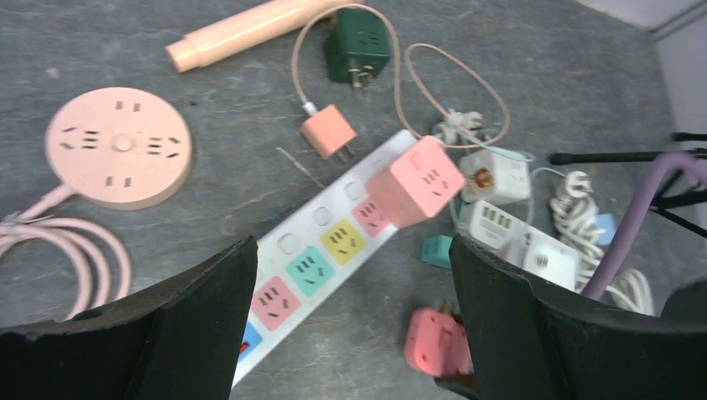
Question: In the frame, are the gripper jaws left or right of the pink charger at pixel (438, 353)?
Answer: left

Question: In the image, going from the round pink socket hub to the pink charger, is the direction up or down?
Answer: down

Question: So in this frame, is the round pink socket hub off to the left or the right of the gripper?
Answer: left

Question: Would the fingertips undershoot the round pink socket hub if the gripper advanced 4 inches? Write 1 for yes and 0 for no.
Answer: 1

